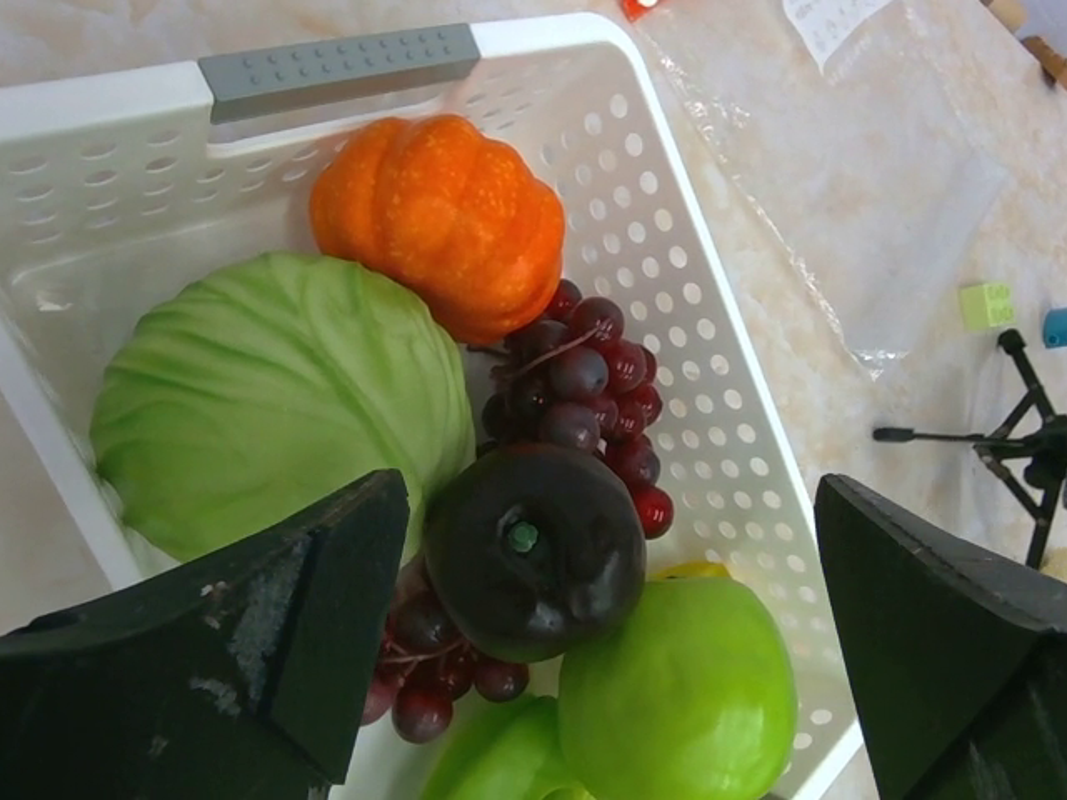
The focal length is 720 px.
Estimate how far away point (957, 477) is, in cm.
50.3
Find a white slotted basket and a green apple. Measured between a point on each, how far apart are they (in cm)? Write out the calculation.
White slotted basket: pixel (80, 195), depth ~ 18.7 cm
Green apple: pixel (679, 700), depth ~ 20.6 cm
Difference across the image ~ 21.2 cm
Depth difference = 20.6 - 18.7 = 1.9 cm
Distance = sqrt(difference across the image**2 + depth difference**2) = sqrt(21.2**2 + 1.9**2) = 21.3 cm
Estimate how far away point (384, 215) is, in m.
0.206
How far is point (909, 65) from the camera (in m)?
0.523
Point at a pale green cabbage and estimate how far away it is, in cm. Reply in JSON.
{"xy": [285, 379], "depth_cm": 17.6}
